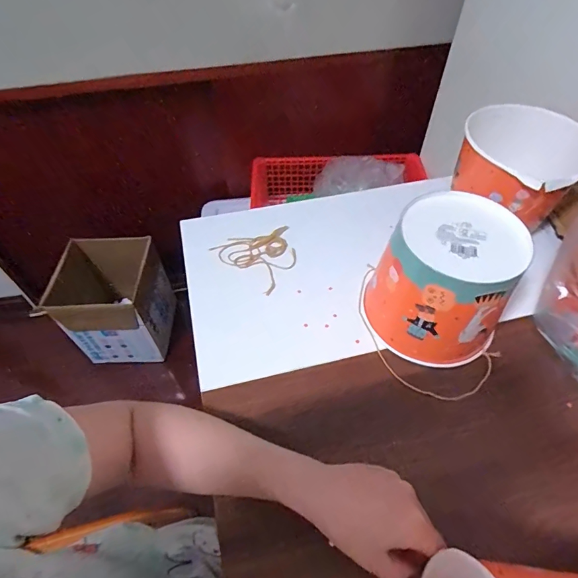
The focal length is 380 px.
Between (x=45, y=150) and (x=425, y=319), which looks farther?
(x=45, y=150)

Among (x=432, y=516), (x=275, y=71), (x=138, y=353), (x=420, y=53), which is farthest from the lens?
(x=138, y=353)

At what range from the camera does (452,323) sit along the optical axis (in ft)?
1.284

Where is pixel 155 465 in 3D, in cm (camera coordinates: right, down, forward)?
(-11.8, 15.6, 34.1)

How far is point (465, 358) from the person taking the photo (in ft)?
1.464

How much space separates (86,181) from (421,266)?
35.62 inches

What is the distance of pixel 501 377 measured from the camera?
0.439 meters

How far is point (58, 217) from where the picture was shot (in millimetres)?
1071

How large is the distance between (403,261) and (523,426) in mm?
220

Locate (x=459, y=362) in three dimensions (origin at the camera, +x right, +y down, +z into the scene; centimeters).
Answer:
(19.7, 8.4, 44.4)

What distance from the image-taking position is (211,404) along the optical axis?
0.417 meters

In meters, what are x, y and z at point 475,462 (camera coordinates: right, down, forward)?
(0.186, 0.173, 0.382)

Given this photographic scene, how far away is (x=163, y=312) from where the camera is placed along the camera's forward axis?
1178 millimetres

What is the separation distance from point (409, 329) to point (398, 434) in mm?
111

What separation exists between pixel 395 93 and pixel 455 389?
93.9 centimetres

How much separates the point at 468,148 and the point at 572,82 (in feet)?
2.411

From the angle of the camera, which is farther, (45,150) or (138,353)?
(138,353)

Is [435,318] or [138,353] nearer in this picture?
[435,318]

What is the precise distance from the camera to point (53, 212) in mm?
1037

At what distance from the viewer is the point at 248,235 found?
1.841ft

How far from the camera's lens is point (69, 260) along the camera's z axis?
1013 millimetres

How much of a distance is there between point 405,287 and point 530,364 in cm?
19.0

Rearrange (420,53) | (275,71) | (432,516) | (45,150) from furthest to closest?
(420,53) > (275,71) > (45,150) > (432,516)
